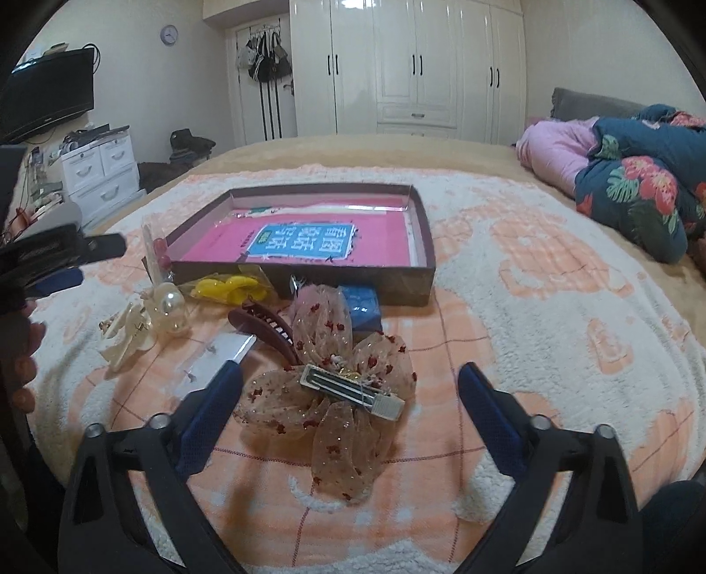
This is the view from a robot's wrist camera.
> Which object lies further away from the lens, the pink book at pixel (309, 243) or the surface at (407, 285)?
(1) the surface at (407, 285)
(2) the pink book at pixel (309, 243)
(2)
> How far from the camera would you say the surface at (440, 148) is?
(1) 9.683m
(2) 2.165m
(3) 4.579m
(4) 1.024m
(4)
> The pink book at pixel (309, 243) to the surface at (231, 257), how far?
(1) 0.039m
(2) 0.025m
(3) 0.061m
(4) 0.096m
(4)
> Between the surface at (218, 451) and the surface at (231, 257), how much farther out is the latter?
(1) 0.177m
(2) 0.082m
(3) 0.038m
(1)
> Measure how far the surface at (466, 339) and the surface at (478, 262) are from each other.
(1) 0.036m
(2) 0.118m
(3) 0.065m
(2)
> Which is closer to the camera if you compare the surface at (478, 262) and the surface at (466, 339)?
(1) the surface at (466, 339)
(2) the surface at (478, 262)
(1)
